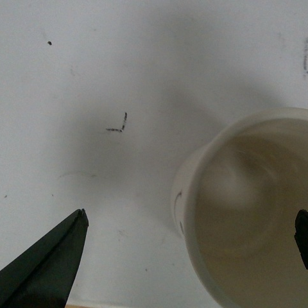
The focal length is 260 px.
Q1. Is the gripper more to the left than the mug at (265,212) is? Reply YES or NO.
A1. YES

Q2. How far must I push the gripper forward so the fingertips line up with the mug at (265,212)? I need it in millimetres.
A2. 62 mm

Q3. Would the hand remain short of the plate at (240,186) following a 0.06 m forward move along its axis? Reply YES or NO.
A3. YES

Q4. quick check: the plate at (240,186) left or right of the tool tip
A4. right

